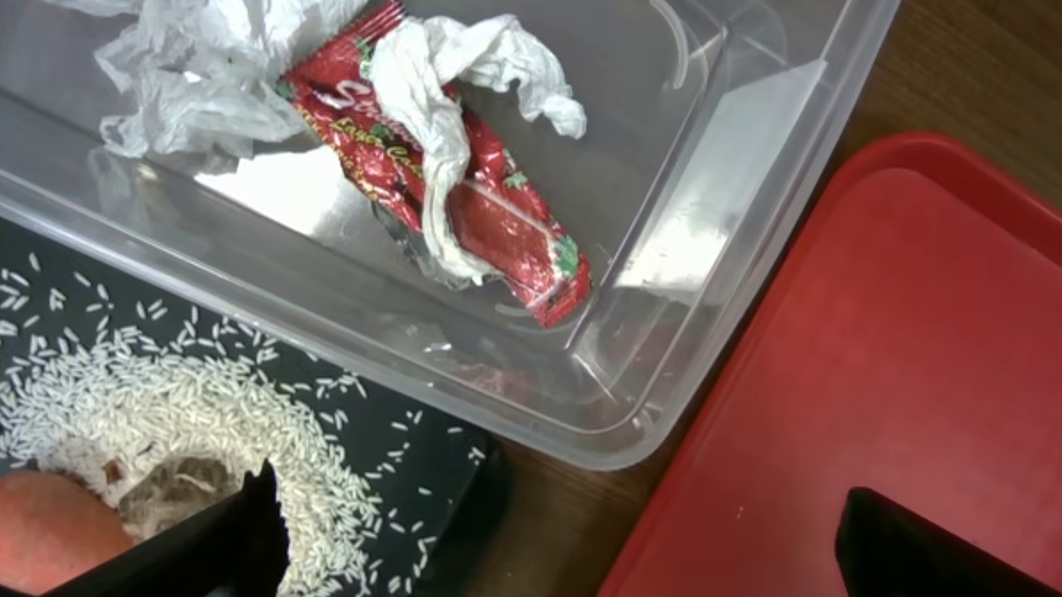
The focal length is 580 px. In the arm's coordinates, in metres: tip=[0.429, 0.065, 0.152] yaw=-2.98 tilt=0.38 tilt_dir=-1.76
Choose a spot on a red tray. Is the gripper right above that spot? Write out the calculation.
Red tray: at (923, 384)
Where the gripper would land: (529, 422)
Gap right in the image ≈ 0.204 m
Gap up in the image ≈ -0.019 m (measured in the arm's xy plane; from this camera angle, the point appears above the landing spot)
Image right, in the arm's axes = (cos(yaw), sin(yaw)) = (cos(-2.98), sin(-2.98)) = (-0.987, -0.161)
Image up, in the arm's axes = (-sin(yaw), cos(yaw)) = (0.161, -0.987)
Move = gap right * image right + gap up * image up = 0.204 * (-0.987, -0.161) + (-0.019) * (0.161, -0.987) = (-0.204, -0.014) m
New position = tip + move = (0.429, 0.065) + (-0.204, -0.014) = (0.225, 0.051) m
Distance to move = sqrt((-0.204)^2 + (-0.014)^2) = 0.204 m
Lined up (within 0.02 m)? 0.204 >= 0.02, so no
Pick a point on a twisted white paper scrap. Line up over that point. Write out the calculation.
Twisted white paper scrap: at (432, 52)
Where the gripper would land: (529, 422)
Gap right in the image ≈ -0.030 m
Gap up in the image ≈ 0.114 m
Image right, in the arm's axes = (cos(yaw), sin(yaw)) = (cos(-2.98), sin(-2.98)) = (-0.987, -0.161)
Image up, in the arm's axes = (-sin(yaw), cos(yaw)) = (0.161, -0.987)
Move = gap right * image right + gap up * image up = -0.030 * (-0.987, -0.161) + 0.114 * (0.161, -0.987) = (0.048, -0.108) m
New position = tip + move = (0.429, 0.065) + (0.048, -0.108) = (0.477, -0.043) m
Distance to move = sqrt(0.048^2 + (-0.108)^2) = 0.118 m
Lined up before moving (within 0.02 m)? 0.118 >= 0.02, so no
